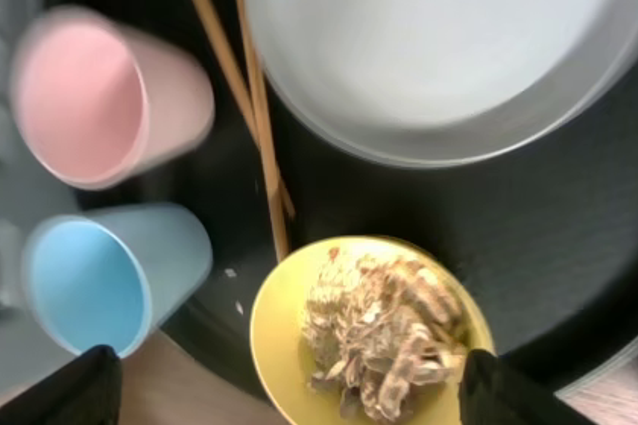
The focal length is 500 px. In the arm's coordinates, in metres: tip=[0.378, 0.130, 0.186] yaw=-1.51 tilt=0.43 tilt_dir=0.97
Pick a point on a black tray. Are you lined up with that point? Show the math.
Black tray: at (581, 226)
Spot straight below the gripper: (407, 204)
Error right in the picture: about 0.083 m
Error up in the picture: about -0.004 m
Picture right, in the arm's axes = (cos(yaw), sin(yaw)) = (cos(-1.51), sin(-1.51)) = (0.061, -0.998)
Picture up, in the arm's axes = (-sin(yaw), cos(yaw)) = (0.998, 0.061)
Move = error right * picture right + error up * picture up = 0.083 * (0.061, -0.998) + (-0.004) * (0.998, 0.061) = (0.001, -0.083) m
Goal = tip + move = (0.378, 0.130) + (0.001, -0.083) = (0.379, 0.047) m
Distance to move = sqrt(0.001^2 + (-0.083)^2) = 0.083 m
Lined up (within 0.02 m)? 0.083 >= 0.02, so no
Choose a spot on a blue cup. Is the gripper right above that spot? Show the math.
Blue cup: at (114, 261)
Spot straight below the gripper: (407, 204)
Error right in the picture: about -0.160 m
Error up in the picture: about -0.036 m
Picture right, in the arm's axes = (cos(yaw), sin(yaw)) = (cos(-1.51), sin(-1.51)) = (0.061, -0.998)
Picture up, in the arm's axes = (-sin(yaw), cos(yaw)) = (0.998, 0.061)
Move = error right * picture right + error up * picture up = -0.160 * (0.061, -0.998) + (-0.036) * (0.998, 0.061) = (-0.046, 0.157) m
Goal = tip + move = (0.378, 0.130) + (-0.046, 0.157) = (0.332, 0.287) m
Distance to move = sqrt((-0.046)^2 + 0.157^2) = 0.164 m
Lined up (within 0.02 m)? 0.164 >= 0.02, so no
